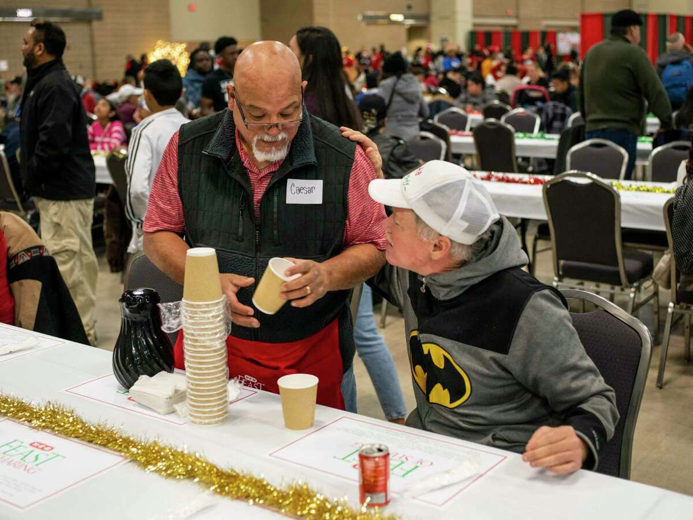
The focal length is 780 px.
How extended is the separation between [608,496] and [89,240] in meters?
3.58

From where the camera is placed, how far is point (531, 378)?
1.56 m

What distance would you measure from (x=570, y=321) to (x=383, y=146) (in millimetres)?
2170

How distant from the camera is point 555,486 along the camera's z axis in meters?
1.31

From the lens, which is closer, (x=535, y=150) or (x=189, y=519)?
(x=189, y=519)

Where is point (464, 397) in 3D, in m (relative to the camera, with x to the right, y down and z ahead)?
(0.25, 0.29, 1.66)

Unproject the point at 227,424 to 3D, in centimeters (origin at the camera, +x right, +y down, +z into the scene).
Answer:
(-24, 33, 159)

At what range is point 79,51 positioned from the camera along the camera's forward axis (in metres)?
16.6

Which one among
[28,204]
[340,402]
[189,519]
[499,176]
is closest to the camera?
[189,519]

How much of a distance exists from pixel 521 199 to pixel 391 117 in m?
2.44

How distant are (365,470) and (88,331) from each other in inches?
132

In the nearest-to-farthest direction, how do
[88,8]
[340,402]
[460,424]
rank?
1. [460,424]
2. [340,402]
3. [88,8]

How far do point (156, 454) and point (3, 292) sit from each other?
50.1 inches

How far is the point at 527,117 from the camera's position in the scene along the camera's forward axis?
8109 millimetres

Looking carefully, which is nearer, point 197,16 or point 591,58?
point 591,58

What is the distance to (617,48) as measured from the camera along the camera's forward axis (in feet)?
18.8

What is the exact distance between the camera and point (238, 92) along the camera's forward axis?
6.04 ft

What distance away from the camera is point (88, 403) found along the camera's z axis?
5.58ft

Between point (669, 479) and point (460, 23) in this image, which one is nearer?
point (669, 479)

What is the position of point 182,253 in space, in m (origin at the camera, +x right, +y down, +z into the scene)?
(-0.41, -0.02, 1.99)

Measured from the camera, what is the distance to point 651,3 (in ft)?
78.4

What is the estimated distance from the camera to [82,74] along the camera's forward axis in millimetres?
16688

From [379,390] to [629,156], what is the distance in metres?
3.53
